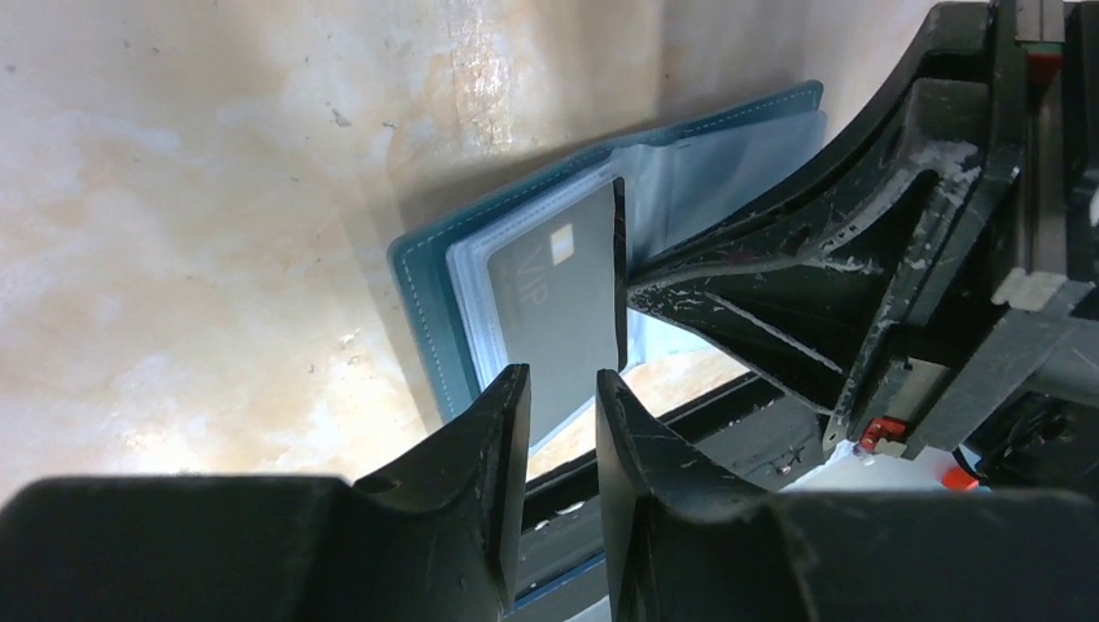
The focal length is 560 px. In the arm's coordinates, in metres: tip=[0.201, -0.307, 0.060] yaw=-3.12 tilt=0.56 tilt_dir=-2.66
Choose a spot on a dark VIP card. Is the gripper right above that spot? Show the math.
Dark VIP card: at (555, 271)
Spot straight below the gripper: (511, 324)
Error right in the picture ≈ 0.016 m
Error up in the picture ≈ 0.013 m
Picture right, in the arm's axes = (cos(yaw), sin(yaw)) = (cos(-3.12), sin(-3.12)) = (-1.000, -0.022)
Picture up, in the arm's axes = (-sin(yaw), cos(yaw)) = (0.022, -1.000)
Move = error right × picture right + error up × picture up = 0.016 × (-1.000, -0.022) + 0.013 × (0.022, -1.000) = (-0.016, -0.013) m
Goal = tip + move = (0.201, -0.307) + (-0.016, -0.013) = (0.185, -0.320) m
Distance to move = √((-0.016)² + (-0.013)²) = 0.021 m
Lined up (within 0.02 m)? 0.021 ≥ 0.02, so no
